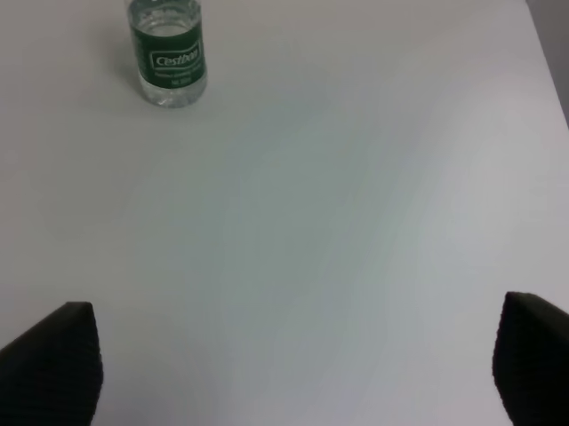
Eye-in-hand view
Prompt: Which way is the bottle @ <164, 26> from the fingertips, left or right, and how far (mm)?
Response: Left 88 millimeters

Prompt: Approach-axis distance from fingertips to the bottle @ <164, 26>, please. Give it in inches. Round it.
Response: 12 inches

